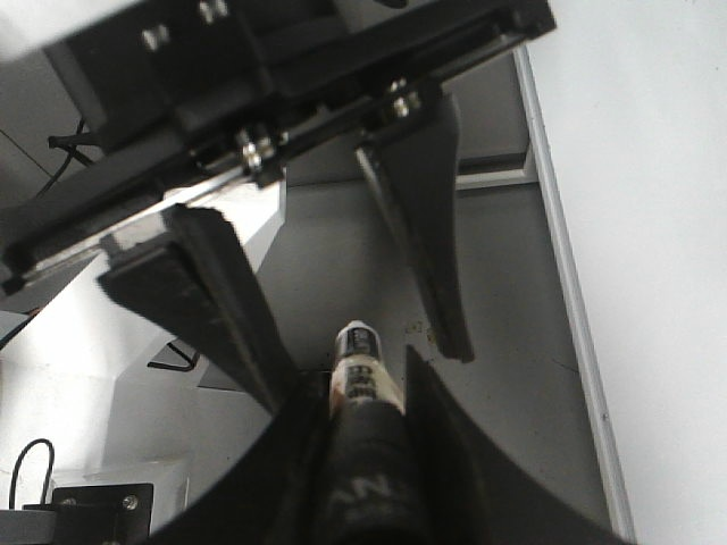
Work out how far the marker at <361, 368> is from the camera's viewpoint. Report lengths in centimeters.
11.3 centimeters.
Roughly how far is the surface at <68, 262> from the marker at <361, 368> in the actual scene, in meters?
0.081 meters.
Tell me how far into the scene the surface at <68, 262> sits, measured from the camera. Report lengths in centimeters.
14.0 centimeters.
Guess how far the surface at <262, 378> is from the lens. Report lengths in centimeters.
15.2 centimeters.
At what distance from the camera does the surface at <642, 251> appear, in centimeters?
41.7 centimeters.
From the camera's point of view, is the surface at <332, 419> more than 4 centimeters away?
Yes.
